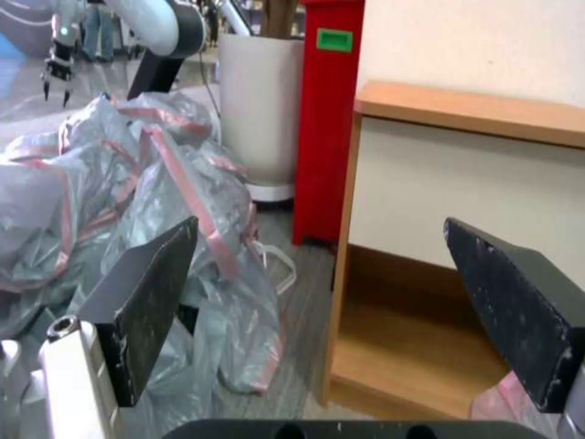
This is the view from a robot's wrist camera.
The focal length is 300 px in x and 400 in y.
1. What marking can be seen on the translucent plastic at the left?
It has pink stripes running across it.
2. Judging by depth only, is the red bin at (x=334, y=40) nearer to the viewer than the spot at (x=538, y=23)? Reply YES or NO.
NO.
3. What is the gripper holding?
Nothing
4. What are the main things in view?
There are clear plastic bags, a small wooden cabinet, a tall red container, a whitish pot-like container, part of a robot arm and the gripper's dark fingers.
